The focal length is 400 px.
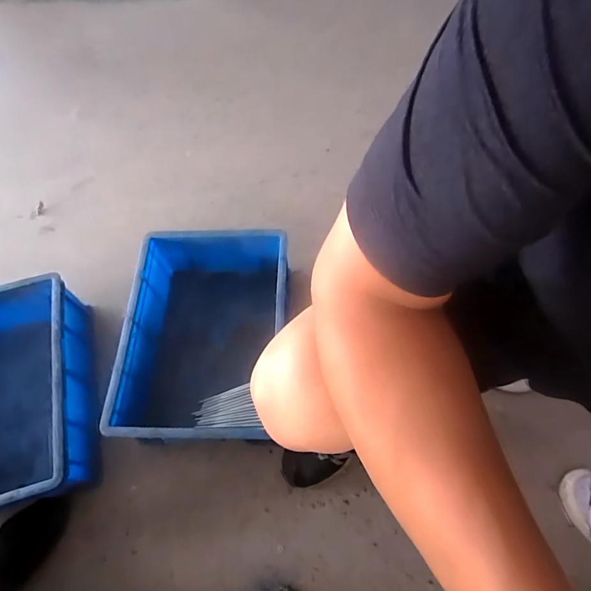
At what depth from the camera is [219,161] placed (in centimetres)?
112.6

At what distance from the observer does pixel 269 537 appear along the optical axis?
0.69 metres

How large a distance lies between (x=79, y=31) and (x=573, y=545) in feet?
6.69

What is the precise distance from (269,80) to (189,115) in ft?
0.87

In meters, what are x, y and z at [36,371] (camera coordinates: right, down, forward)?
(-0.566, 0.165, 0.863)

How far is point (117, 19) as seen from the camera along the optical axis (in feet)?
4.73

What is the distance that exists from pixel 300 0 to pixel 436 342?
60.64 inches

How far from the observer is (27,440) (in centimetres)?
80.1

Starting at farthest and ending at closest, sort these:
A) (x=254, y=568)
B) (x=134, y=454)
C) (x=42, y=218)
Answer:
(x=42, y=218) → (x=134, y=454) → (x=254, y=568)

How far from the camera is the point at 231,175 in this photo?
1.10 m

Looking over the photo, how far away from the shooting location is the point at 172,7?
4.920 ft

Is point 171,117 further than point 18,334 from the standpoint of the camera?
Yes

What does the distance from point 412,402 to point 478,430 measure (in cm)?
3.7

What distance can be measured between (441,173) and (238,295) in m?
0.74

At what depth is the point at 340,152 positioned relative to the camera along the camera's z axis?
110.0cm

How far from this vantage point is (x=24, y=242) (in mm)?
1028

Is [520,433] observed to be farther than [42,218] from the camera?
No

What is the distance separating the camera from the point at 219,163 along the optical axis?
1.12 metres

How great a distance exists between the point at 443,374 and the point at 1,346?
985mm

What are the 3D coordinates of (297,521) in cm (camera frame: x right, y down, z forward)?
(0.3, 40.0, 70.1)

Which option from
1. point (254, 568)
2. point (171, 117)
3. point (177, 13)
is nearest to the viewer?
point (254, 568)

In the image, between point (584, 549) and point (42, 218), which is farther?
point (42, 218)

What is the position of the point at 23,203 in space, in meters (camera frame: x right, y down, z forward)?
(-0.732, -0.246, 1.064)
